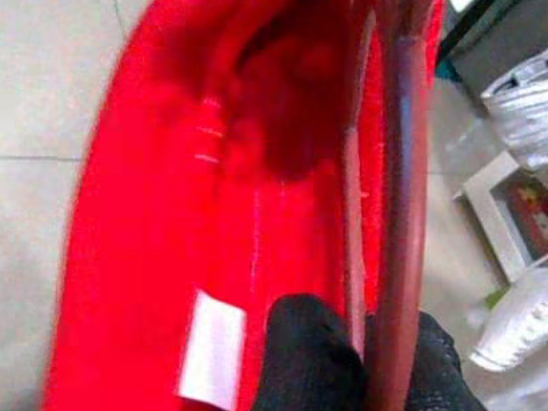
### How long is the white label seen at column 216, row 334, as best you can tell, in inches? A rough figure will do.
1 in

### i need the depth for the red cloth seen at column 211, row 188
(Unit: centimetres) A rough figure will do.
17 cm

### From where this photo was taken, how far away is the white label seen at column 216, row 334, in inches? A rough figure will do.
6 in

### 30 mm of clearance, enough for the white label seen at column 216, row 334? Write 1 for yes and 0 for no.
1

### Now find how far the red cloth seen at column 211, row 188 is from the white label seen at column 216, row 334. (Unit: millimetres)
45 mm

